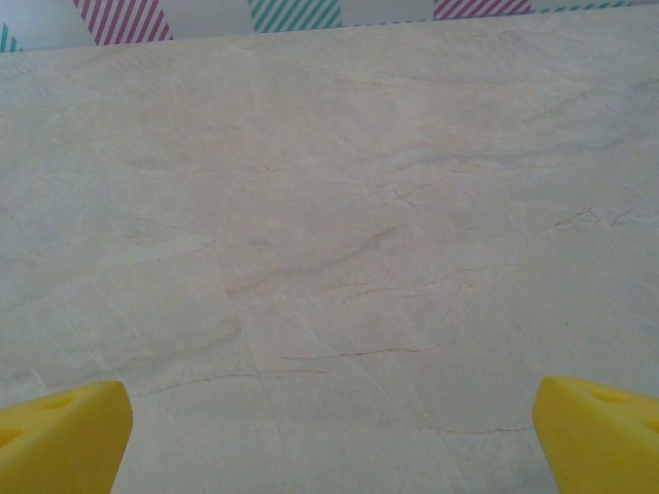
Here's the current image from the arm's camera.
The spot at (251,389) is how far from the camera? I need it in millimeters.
Depth: 172 mm.
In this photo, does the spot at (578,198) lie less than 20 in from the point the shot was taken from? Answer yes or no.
Yes
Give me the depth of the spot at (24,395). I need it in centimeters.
Looks like 18.1 cm.
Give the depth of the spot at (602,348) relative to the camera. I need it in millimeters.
Roughly 167 mm from the viewpoint.
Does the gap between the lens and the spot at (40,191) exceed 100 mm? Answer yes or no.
Yes
